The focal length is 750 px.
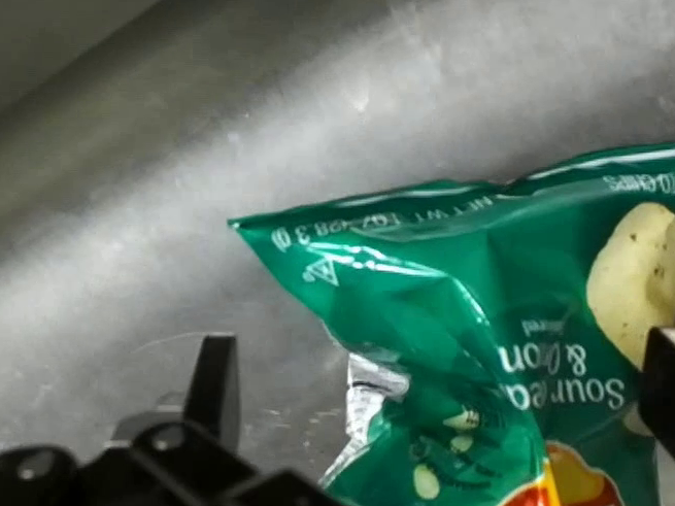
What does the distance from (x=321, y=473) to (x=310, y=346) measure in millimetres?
46

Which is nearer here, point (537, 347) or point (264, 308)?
point (537, 347)

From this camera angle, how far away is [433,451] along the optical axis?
189mm

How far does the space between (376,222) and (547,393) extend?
0.183 feet

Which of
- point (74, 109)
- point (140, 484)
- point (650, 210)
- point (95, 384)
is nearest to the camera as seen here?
point (140, 484)

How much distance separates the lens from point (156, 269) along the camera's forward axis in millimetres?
245

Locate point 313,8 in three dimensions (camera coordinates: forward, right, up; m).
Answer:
(0.217, -0.007, 0.070)

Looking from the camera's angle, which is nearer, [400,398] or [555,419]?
[555,419]

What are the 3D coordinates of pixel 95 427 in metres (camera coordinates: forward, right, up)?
(0.262, -0.086, -0.062)

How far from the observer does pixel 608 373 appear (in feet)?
0.61

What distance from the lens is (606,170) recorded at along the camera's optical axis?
0.660ft

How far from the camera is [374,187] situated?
0.23m

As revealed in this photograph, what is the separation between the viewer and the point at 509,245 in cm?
17.6

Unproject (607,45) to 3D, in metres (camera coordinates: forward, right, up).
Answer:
(0.210, 0.073, 0.056)

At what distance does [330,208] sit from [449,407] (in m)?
0.06

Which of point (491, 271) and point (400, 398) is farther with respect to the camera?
point (400, 398)

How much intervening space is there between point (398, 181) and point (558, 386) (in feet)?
0.26

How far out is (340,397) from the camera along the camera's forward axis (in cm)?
24.8

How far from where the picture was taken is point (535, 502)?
165 millimetres

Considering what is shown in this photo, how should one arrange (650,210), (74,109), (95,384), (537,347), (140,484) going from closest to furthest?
1. (140,484)
2. (537,347)
3. (650,210)
4. (74,109)
5. (95,384)

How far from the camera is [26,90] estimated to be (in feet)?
0.68

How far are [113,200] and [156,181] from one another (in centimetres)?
1.6

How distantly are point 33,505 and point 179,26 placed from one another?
0.16 meters
